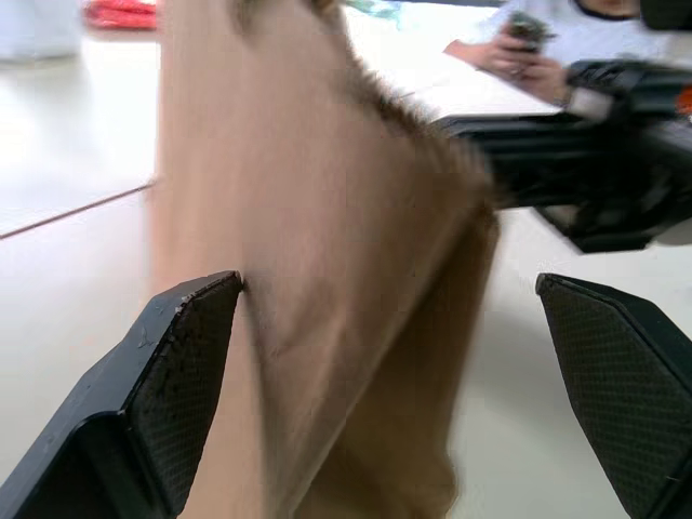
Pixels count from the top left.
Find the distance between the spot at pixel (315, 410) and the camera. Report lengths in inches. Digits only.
3.0

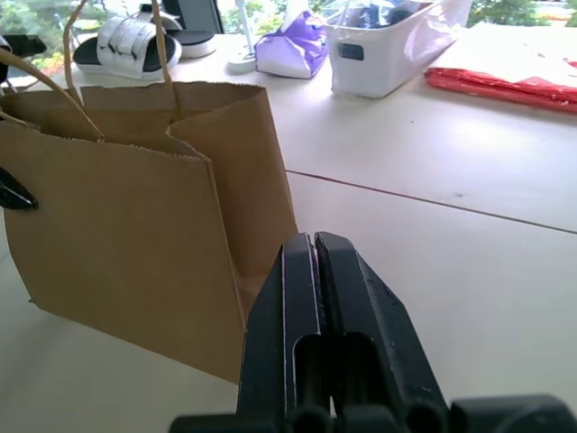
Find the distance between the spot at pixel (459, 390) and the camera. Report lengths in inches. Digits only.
7.8

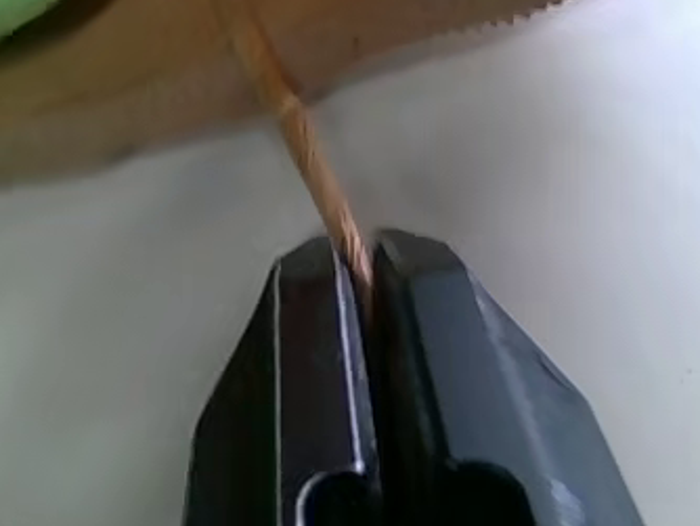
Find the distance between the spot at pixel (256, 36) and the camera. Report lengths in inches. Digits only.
4.5

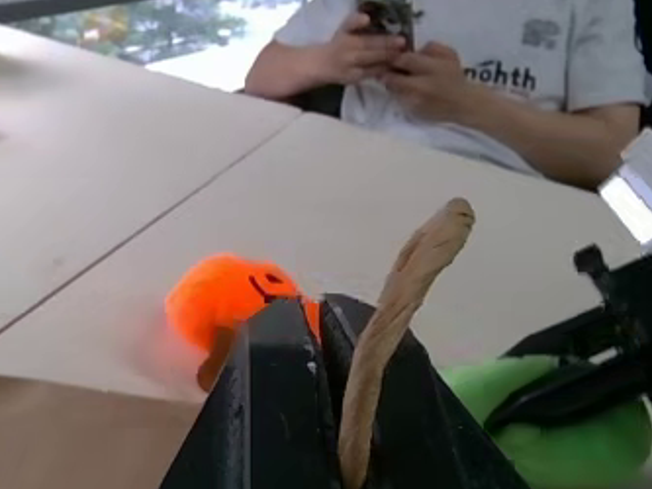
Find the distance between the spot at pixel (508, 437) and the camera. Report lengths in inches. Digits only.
13.0

